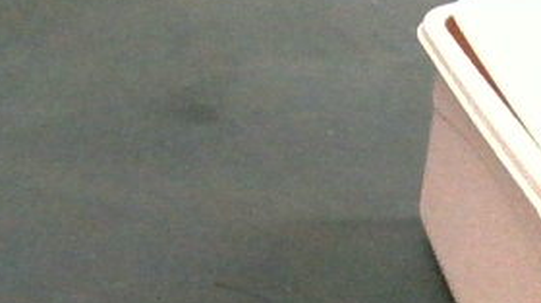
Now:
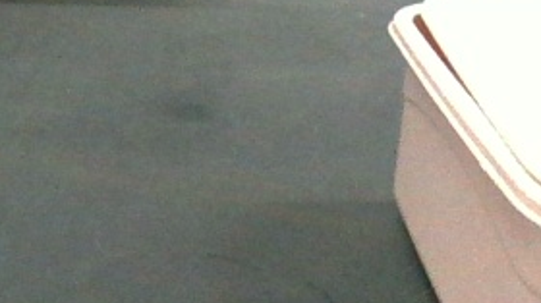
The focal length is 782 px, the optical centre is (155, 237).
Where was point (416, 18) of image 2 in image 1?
[448, 21]
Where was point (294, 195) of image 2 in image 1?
[308, 212]
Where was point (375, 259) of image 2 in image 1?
[400, 289]
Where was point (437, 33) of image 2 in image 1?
[475, 42]
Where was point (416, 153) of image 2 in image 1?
[447, 174]
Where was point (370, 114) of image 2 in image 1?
[387, 115]
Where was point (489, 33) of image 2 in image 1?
[538, 46]
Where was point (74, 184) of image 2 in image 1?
[68, 199]
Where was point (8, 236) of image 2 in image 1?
out of view
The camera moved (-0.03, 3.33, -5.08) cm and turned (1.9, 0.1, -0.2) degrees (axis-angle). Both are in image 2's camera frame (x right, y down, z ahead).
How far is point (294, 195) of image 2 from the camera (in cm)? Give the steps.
Same point in image 1: (308, 212)
Lens distortion: small
Without the rotation = (308, 212) rotated by (-1.9, -0.1, 0.2) degrees = (307, 238)
Shift in y = 238 − 195 = 43 px
Pixels from centre = 238 − 237 = 1 px
Depth = (focal length × move down − pixels from centre × move ahead) ÷ shift = (782 × 3.33 − 1 × (-5.08)) ÷ 43 = (2604.06 − (-5.08)) ÷ 43 = 2609.14 ÷ 43 = 60.7 cm
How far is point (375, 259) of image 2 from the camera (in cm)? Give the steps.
Same point in image 1: (400, 289)
Lens distortion: small
Without the rotation = (400, 289) rotated by (-1.9, -0.1, 0.2) degrees = (399, 316)
Shift in y = 316 − 259 = 57 px
Pixels from centre = 316 − 237 = 79 px
Depth = (focal length × move down − pixels from centre × move ahead) ÷ shift = (782 × 3.33 − 79 × (-5.08)) ÷ 57 = (2604.06 − (-401.32)) ÷ 57 = 3005.38 ÷ 57 = 52.7 cm
